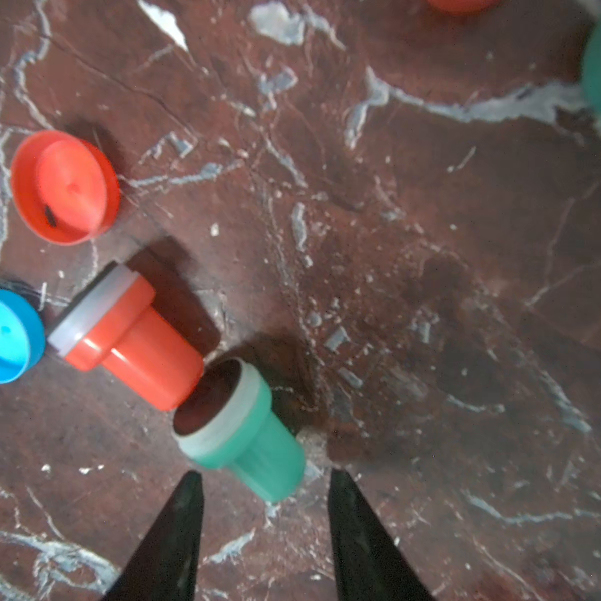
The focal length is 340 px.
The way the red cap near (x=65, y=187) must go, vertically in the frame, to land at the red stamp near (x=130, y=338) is down.
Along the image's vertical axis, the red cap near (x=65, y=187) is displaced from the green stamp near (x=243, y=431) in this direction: up.
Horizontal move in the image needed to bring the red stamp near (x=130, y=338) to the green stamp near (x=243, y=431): right.
